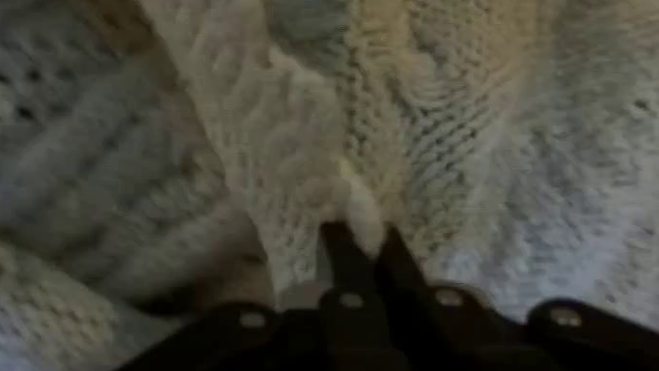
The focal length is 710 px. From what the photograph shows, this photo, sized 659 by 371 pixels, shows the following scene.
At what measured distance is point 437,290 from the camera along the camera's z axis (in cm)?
13.5

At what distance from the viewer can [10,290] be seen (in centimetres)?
17.8

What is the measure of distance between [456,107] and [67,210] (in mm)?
106

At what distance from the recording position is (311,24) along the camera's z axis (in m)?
0.176

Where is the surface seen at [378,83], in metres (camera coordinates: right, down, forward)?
(0.012, -0.025, 0.180)

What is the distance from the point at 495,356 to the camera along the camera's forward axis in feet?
0.350

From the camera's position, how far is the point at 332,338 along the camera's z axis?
114 millimetres

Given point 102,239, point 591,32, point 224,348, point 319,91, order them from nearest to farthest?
point 224,348 → point 319,91 → point 102,239 → point 591,32

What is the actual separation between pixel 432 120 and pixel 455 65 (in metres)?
0.016

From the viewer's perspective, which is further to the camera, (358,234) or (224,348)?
(358,234)

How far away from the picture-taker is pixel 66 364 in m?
0.182

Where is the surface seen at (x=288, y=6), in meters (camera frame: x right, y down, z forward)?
(-0.010, -0.044, 0.176)

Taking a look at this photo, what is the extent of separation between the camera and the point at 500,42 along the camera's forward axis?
0.649 feet

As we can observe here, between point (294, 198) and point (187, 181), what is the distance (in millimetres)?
36

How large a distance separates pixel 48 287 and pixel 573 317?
129 mm

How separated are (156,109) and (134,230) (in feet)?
0.110

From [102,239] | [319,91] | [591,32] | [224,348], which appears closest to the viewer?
[224,348]

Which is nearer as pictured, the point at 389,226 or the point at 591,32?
the point at 389,226

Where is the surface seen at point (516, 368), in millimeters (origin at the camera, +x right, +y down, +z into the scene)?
(26, 26, 104)

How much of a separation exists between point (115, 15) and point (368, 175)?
7.9 centimetres

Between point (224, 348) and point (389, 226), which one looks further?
point (389, 226)

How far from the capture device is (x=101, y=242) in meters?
0.188

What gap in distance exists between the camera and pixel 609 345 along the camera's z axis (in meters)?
0.119
